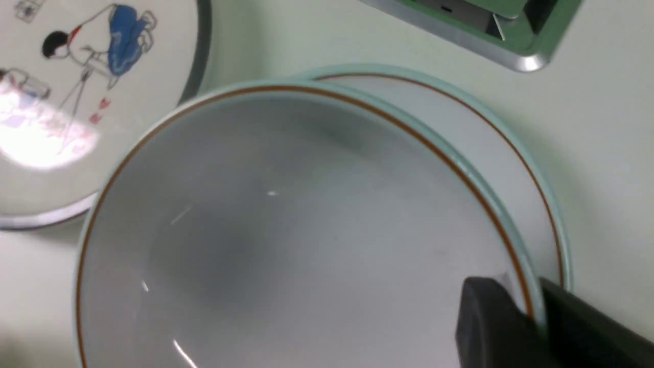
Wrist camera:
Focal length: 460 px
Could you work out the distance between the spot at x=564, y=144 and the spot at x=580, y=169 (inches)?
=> 0.5
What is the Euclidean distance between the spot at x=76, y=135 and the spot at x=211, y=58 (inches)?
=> 3.4
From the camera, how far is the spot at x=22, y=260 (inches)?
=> 10.1
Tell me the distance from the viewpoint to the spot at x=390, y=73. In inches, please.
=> 9.0
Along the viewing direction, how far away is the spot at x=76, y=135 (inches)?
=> 10.3
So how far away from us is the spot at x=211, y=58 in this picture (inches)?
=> 10.4
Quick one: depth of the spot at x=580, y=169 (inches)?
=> 8.5
